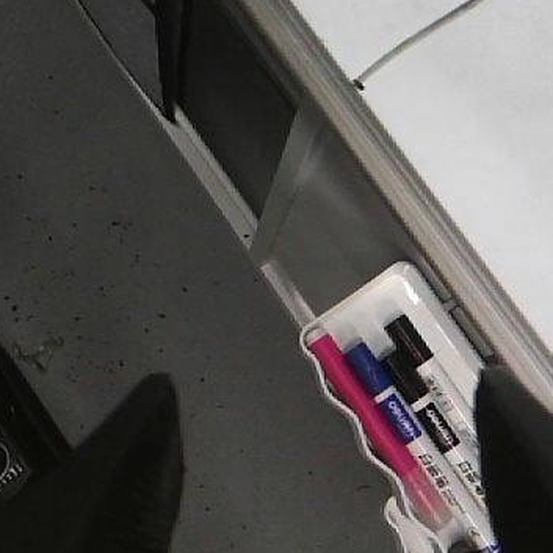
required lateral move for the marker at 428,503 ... right
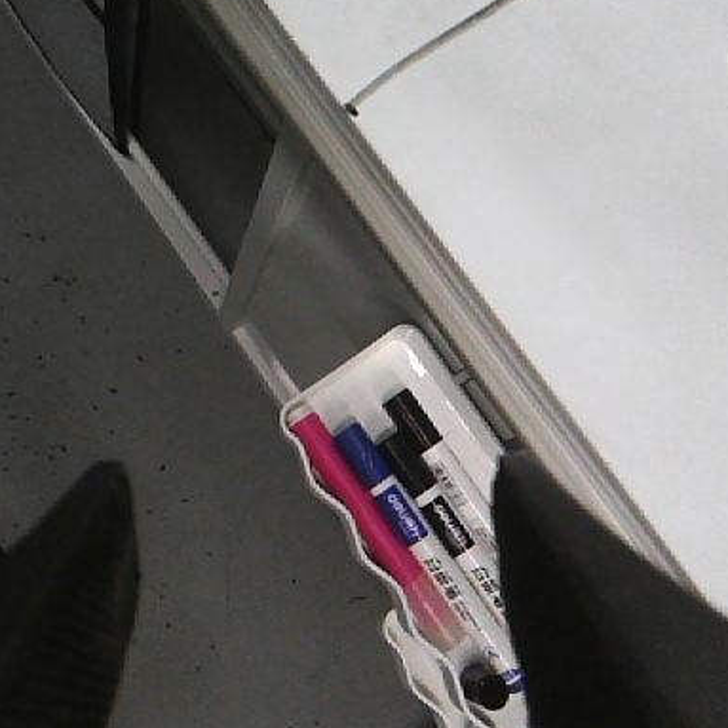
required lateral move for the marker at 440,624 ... right
